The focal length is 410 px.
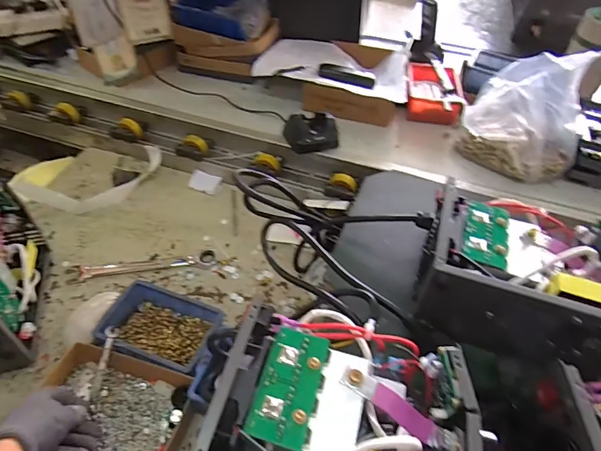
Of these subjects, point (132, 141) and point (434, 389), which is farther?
point (132, 141)

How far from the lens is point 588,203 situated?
68.1cm

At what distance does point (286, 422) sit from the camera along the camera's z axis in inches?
12.53

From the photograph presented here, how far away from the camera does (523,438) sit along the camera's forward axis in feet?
1.27

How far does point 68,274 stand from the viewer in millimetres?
656

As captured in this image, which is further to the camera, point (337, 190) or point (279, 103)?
point (279, 103)

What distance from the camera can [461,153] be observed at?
72.9 centimetres

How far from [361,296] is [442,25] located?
0.96 metres

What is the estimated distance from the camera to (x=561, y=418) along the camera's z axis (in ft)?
1.12

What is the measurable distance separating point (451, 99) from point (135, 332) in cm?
66.3

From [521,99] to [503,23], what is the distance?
2.011 ft

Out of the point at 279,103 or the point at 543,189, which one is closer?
the point at 543,189

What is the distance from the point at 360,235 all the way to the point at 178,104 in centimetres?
47.0

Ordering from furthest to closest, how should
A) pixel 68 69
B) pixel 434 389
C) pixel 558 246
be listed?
1. pixel 68 69
2. pixel 558 246
3. pixel 434 389

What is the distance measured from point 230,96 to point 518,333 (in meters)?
0.63

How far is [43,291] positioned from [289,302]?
37.0 centimetres

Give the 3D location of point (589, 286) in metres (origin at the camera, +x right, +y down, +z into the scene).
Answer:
(0.296, 0.063, 0.420)

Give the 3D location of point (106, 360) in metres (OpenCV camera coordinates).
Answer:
(-0.238, 0.165, 0.510)

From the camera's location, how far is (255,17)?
840 mm

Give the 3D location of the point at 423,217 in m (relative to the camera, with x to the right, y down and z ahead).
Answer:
(0.164, -0.010, 0.550)

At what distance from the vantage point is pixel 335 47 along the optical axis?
2.966ft

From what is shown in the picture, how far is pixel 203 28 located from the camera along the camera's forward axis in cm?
79.6

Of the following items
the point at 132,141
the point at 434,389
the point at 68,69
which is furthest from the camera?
the point at 68,69
